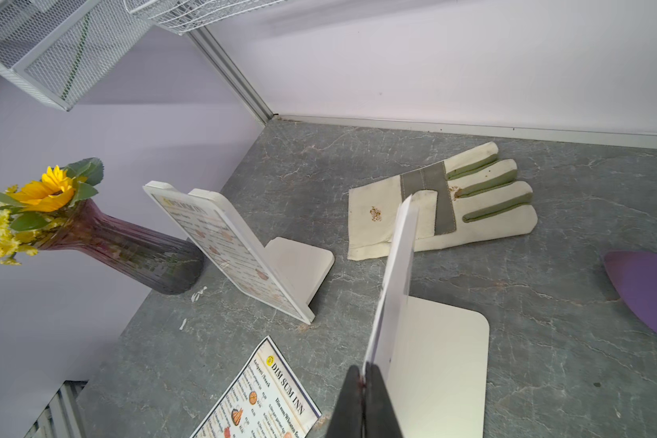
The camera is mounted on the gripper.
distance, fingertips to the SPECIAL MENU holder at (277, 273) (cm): 23.6
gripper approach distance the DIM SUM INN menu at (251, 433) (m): 0.138
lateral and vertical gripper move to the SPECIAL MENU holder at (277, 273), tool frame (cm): left 9.9 and down 9.1
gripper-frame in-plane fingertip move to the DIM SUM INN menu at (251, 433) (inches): left 5.7 and down 11.3
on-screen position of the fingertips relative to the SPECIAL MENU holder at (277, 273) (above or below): below
